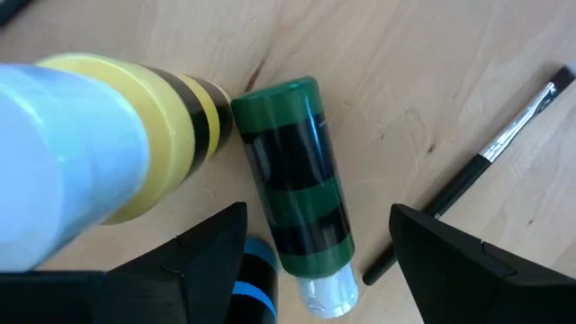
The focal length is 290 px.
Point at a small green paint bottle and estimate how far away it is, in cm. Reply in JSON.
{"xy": [292, 180], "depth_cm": 10.5}
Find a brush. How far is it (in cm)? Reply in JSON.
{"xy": [468, 180], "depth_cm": 13.5}
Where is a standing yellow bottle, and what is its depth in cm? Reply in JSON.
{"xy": [107, 153], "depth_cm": 4.3}
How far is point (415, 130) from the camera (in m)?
0.133
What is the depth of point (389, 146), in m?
0.135
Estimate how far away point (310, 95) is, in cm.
10.3
